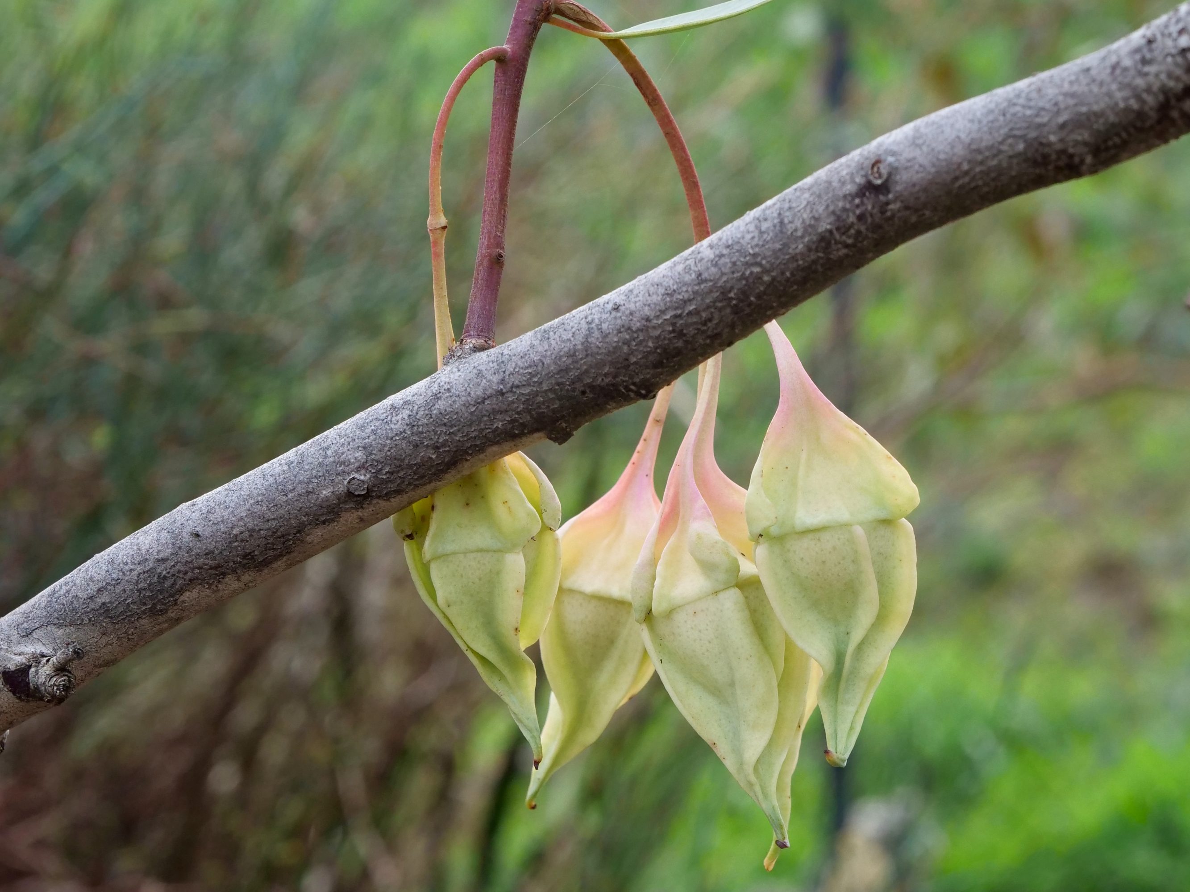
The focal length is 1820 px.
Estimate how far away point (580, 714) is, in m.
0.23
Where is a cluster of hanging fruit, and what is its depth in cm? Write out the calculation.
Position in the image: (684, 585)
Edges: (427, 604), (913, 571)
Span in the image = √((913 − 427)² + (604 − 571)²) = 487 px
Physical span ≈ 5.7 cm
Depth = focal length × physical span / span in the image = 1820 × 5.7 / 487 = 21.3 cm
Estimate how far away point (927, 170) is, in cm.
18.1
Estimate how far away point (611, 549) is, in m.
0.23
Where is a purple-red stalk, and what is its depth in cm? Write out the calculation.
Position in the image: (436, 201)
Edges: (438, 365), (467, 63)
Span in the image = √((467 − 438)² + (365 − 63)²) = 303 px
Physical span ≈ 3.6 cm
Depth = focal length × physical span / span in the image = 1820 × 3.6 / 303 = 21.6 cm
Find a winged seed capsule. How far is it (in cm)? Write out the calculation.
Position in the image: (721, 625)
Edges: (707, 364), (771, 864)
Span in the image = √((771 − 707)² + (864 − 364)²) = 504 px
Physical span ≈ 6.0 cm
Depth = focal length × physical span / span in the image = 1820 × 6.0 / 504 = 21.7 cm
